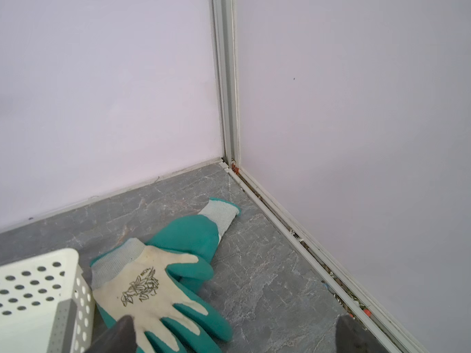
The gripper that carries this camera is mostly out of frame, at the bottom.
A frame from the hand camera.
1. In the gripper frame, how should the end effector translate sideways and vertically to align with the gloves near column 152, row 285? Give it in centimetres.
Left: 9.7 cm, down: 11.8 cm.
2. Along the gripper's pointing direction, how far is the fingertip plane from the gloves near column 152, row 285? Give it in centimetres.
Roughly 13.9 cm.
